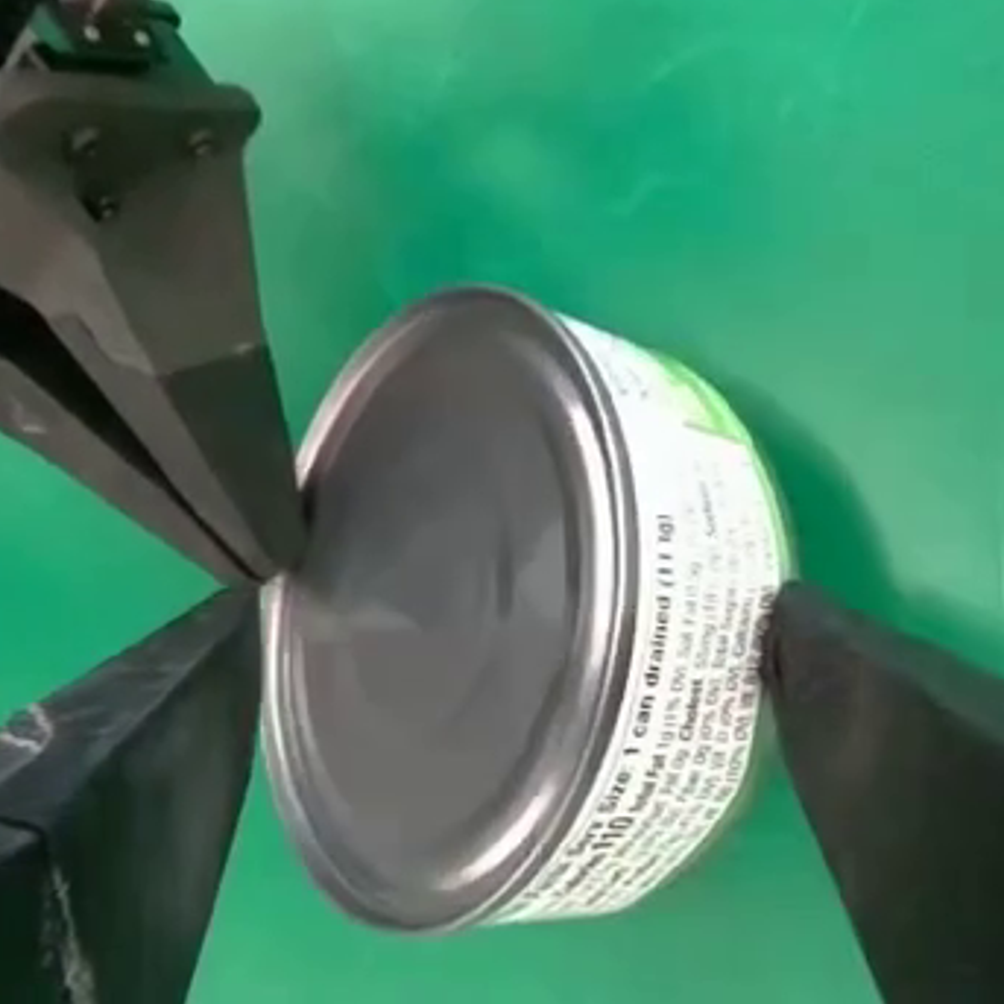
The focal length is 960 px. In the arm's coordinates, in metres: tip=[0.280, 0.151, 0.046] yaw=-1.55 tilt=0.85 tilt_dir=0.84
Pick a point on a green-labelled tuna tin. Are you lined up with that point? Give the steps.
Green-labelled tuna tin: at (516, 613)
Where the gripper would land, going straight down: (537, 635)
Error right in the picture ≈ -0.004 m
Error up in the picture ≈ 0.002 m
Picture right, in the arm's axes = (cos(yaw), sin(yaw)) = (cos(-1.55), sin(-1.55)) = (0.021, -1.000)
Picture up, in the arm's axes = (-sin(yaw), cos(yaw)) = (1.000, 0.021)
Move = error right × picture right + error up × picture up = -0.004 × (0.021, -1.000) + 0.002 × (1.000, 0.021) = (0.002, 0.004) m
Target = tip + move = (0.280, 0.151) + (0.002, 0.004) = (0.282, 0.155) m
Distance to move = √(0.002² + 0.004²) = 0.004 m
Lined up (within 0.02 m)? 0.004 < 0.02, so yes
